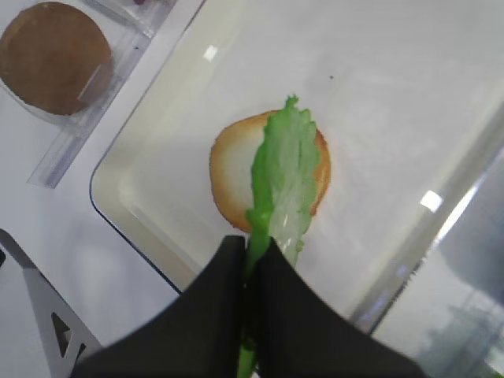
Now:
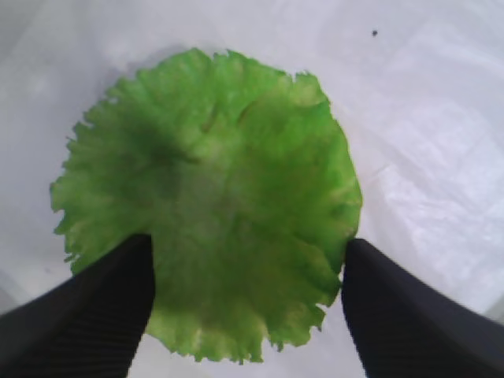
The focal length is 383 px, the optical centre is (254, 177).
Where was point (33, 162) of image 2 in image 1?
[171, 162]
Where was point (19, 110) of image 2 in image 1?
[167, 138]
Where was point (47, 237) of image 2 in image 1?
[176, 200]
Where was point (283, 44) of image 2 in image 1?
[290, 88]
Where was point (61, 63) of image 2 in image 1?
[187, 113]
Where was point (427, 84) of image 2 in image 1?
[363, 96]
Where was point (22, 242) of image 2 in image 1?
[163, 204]
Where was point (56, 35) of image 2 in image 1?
[185, 101]
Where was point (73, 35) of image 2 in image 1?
[193, 100]
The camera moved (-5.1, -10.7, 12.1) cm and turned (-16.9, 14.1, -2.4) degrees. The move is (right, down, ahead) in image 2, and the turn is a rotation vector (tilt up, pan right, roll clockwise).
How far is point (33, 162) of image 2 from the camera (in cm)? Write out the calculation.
In image 1: (171, 162)
Lens distortion: small
Without the rotation = (171, 162) rotated by (16.9, -14.1, 2.4) degrees = (58, 30)
Parallax in y = 30 - 162 = -132 px
Pixels from centre = 30 - 177 = -147 px
Depth = (focal length · move down - pixels from centre · move ahead) / parallax = (383 · (-10.7) - (-147) · 12.1) / (-132) = (-4098.1 - (-1778.7)) / (-132) = -2319.4 / (-132) = 17.6 cm
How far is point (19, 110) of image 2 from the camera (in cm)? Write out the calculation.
In image 1: (167, 138)
Lens distortion: small
Without the rotation = (167, 138) rotated by (16.9, -14.1, 2.4) degrees = (51, -1)
Parallax in y = -1 - 110 = -111 px
Pixels from centre = -1 - 177 = -178 px
Depth = (focal length · move down - pixels from centre · move ahead) / parallax = (383 · (-10.7) - (-178) · 12.1) / (-111) = (-4098.1 - (-2153.8)) / (-111) = -1944.3 / (-111) = 17.5 cm
